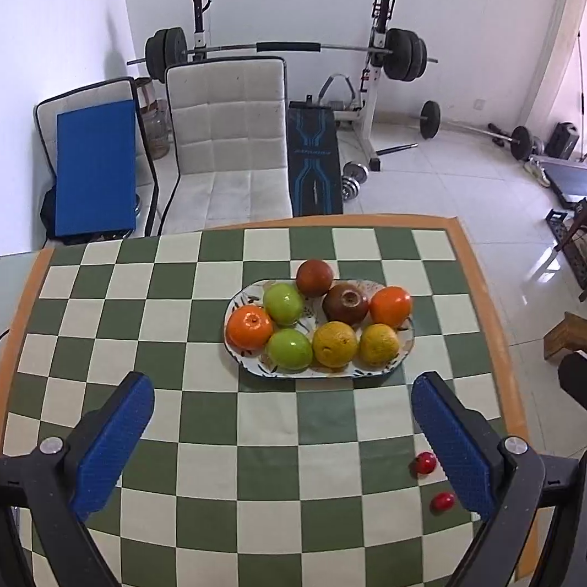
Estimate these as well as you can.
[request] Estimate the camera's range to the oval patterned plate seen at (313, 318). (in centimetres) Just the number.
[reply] 49.1
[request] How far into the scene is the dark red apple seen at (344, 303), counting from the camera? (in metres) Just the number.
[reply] 0.444
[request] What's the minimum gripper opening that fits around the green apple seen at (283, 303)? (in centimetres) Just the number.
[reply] 4.9
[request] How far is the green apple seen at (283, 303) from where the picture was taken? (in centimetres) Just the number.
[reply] 45.1
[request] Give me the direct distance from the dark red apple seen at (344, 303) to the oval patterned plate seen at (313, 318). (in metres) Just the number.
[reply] 0.065
